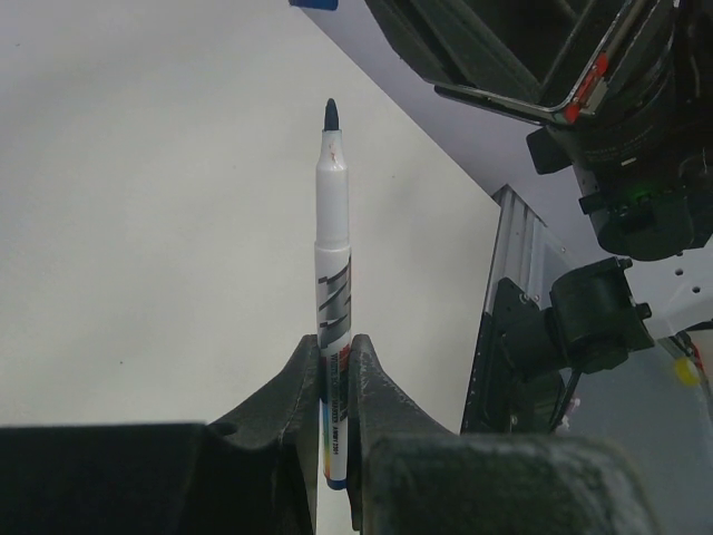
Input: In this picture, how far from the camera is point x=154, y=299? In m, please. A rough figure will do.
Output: 0.28 metres or so.
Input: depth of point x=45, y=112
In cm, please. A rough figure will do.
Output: Its depth is about 29 centimetres.
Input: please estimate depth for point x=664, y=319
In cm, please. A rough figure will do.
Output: 35 centimetres.
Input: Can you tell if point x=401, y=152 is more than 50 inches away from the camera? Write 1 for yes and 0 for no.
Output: 0
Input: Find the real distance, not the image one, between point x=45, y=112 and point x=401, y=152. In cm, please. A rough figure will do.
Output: They're about 37 centimetres apart.
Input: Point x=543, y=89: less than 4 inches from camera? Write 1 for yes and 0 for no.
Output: 0
